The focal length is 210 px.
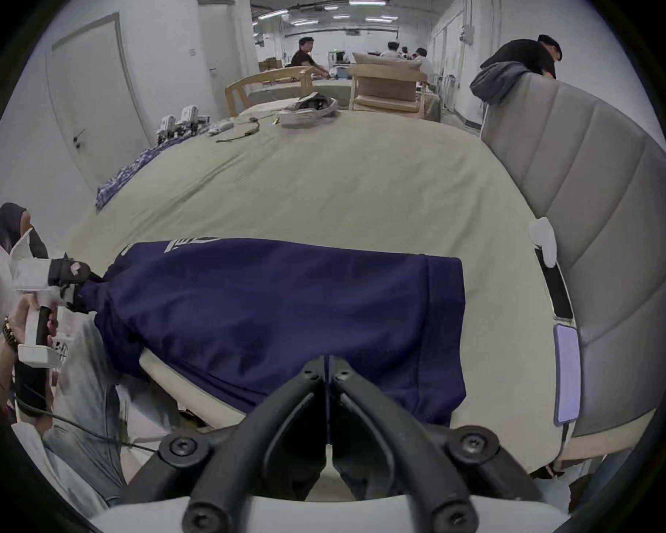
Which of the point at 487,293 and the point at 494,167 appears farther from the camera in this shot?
the point at 494,167

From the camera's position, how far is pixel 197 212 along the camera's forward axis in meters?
0.369

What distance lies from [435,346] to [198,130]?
1.420 meters

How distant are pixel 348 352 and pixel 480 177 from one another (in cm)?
55.7

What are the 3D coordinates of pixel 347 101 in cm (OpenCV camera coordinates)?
(14.0, -150.1, 150.6)

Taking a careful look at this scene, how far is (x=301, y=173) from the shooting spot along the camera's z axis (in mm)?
425

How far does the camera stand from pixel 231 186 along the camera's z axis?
16.33 inches

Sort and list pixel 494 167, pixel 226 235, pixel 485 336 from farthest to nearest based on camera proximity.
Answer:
1. pixel 494 167
2. pixel 226 235
3. pixel 485 336

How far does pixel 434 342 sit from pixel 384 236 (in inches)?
6.80

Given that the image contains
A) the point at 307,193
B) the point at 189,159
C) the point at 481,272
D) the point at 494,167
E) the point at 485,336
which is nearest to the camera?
the point at 485,336

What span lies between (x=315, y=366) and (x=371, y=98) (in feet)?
5.515

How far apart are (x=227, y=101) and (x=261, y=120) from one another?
586 mm

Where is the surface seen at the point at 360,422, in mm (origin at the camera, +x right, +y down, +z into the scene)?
(10, 56, 61)

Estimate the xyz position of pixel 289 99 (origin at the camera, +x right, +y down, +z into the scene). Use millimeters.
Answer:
(-318, -1250, 1204)

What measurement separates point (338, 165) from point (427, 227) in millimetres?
249

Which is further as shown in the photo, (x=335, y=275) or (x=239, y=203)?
(x=239, y=203)

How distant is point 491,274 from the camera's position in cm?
26.2

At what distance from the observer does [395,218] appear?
331 mm

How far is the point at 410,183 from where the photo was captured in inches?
15.63

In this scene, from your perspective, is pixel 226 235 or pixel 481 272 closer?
pixel 481 272

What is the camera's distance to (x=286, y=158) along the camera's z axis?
1.551 feet

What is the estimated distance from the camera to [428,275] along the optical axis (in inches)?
9.10

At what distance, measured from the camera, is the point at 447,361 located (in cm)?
18.1
